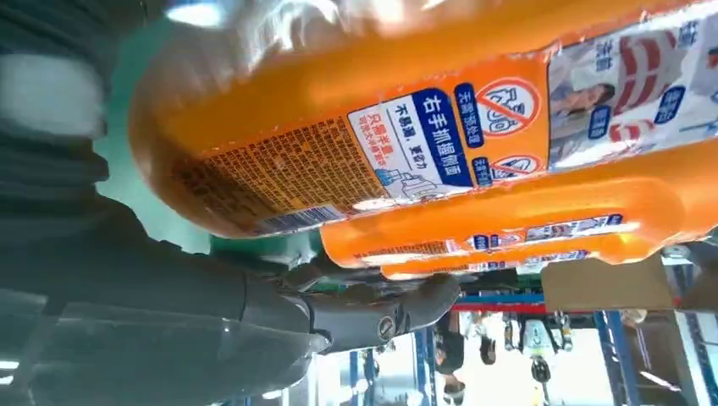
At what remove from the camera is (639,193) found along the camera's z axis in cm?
20.4

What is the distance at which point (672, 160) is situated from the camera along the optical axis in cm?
19.0

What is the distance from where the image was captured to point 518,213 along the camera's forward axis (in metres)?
0.221

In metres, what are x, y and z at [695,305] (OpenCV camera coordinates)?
(0.670, 0.201, 0.723)

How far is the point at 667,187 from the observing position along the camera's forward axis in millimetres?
198

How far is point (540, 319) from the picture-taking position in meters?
4.552

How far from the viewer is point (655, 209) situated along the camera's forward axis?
207 millimetres

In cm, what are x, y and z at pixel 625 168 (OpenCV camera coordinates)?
(14.5, -2.0, 19.8)

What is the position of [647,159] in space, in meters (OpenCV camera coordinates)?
(0.153, -0.024, 0.193)

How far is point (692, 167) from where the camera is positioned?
0.190 m

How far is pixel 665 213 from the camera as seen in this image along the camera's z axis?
20.7 cm

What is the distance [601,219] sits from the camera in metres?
0.221
